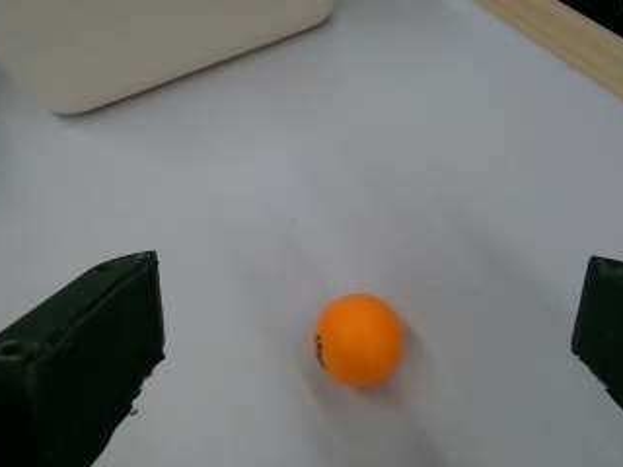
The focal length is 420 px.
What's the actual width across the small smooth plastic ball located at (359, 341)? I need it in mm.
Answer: about 38 millimetres
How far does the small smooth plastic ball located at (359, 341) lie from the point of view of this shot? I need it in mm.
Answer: about 170 millimetres
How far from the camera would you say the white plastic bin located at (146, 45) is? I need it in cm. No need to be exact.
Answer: about 27 centimetres
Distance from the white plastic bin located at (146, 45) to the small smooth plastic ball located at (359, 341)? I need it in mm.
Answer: about 234 millimetres
